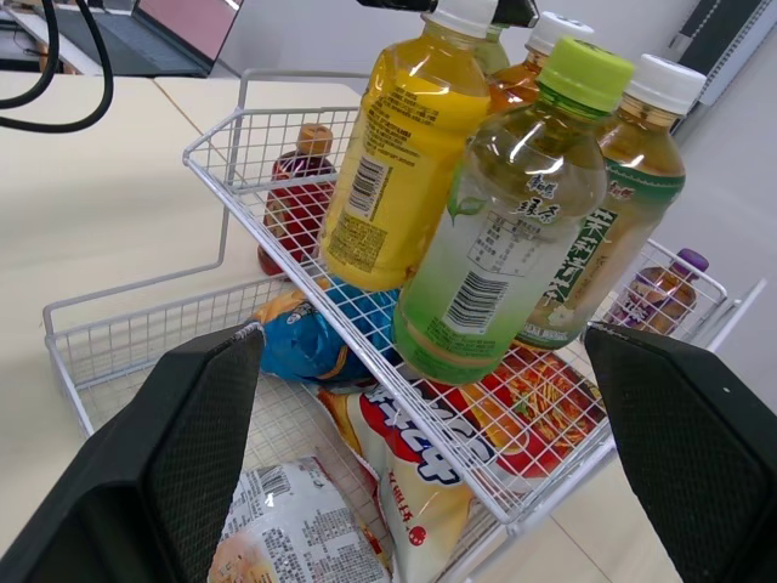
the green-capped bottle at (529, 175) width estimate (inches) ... 2.2
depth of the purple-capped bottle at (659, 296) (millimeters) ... 471
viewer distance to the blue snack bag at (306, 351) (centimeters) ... 29.6
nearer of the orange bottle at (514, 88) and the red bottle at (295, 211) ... orange bottle
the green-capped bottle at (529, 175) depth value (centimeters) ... 17.2
